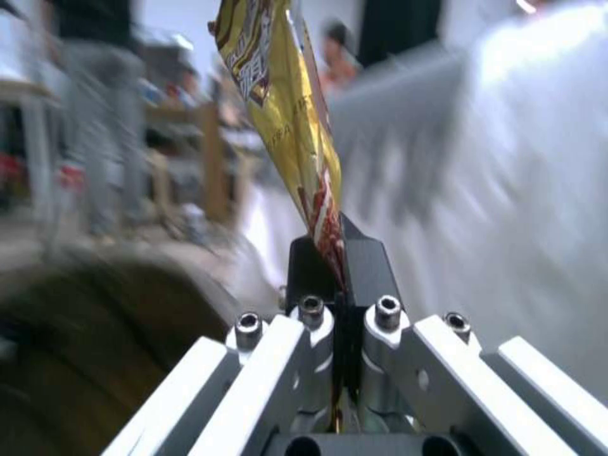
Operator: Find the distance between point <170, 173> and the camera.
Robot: 1734 mm
